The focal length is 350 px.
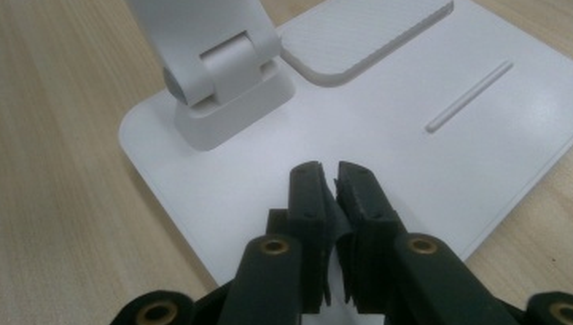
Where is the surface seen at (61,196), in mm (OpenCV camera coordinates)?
(-90, 14, 140)

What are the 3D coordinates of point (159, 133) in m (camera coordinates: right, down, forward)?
(-0.048, -0.011, 0.132)

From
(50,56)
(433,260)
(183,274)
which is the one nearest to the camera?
(433,260)

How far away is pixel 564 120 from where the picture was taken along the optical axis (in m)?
0.13

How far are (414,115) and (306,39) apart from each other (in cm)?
5.7

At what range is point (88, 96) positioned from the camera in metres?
0.17

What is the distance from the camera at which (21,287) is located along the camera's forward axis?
121 millimetres

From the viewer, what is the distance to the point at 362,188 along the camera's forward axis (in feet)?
0.27

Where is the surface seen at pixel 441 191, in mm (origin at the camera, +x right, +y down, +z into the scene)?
(53, 10, 117)

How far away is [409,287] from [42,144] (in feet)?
0.54

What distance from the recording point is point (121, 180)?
142 mm

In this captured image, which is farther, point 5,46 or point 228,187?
point 5,46

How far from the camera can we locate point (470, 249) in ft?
0.35

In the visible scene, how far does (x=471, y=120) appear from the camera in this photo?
0.430 feet

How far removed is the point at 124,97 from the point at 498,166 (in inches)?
6.39

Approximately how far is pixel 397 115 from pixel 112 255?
11.8cm

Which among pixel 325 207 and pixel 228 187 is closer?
pixel 325 207

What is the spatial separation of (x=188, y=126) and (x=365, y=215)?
77 mm

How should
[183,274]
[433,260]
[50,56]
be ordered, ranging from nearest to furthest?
[433,260] → [183,274] → [50,56]

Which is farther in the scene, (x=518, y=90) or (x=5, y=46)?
(x=5, y=46)

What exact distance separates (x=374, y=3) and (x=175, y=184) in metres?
0.12

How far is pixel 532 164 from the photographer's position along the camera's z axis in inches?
4.75

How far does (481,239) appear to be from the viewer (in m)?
0.11
